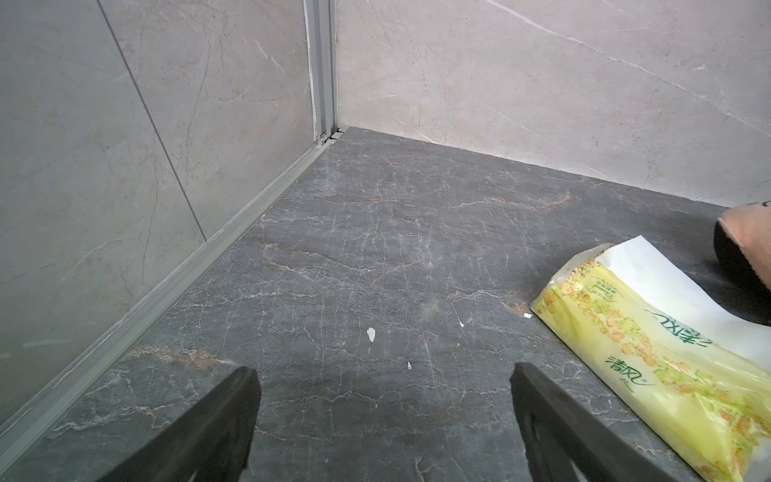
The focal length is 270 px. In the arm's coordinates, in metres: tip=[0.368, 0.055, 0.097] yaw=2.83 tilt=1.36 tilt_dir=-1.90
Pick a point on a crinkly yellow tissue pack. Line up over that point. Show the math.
Crinkly yellow tissue pack: at (651, 355)
Where the gripper would land: (371, 456)
Offset right in the image ~ 0.164 m
Offset up in the image ~ 0.038 m
Image right, in the arm's axes = (cos(yaw), sin(yaw)) = (cos(2.83), sin(2.83)) = (-0.952, 0.307)
Image up, in the arm's axes = (-sin(yaw), cos(yaw)) = (-0.307, -0.952)
Move = offset right * image right + offset up * image up = 0.164 * (-0.952, 0.307) + 0.038 * (-0.307, -0.952) = (-0.168, 0.014) m
New position = tip + move = (0.368, 0.055) + (-0.168, 0.014) = (0.200, 0.069) m
Length of the move = sqrt((-0.168)**2 + 0.014**2) = 0.169 m
Lined up before moving (within 0.02 m)? 0.169 >= 0.02, so no
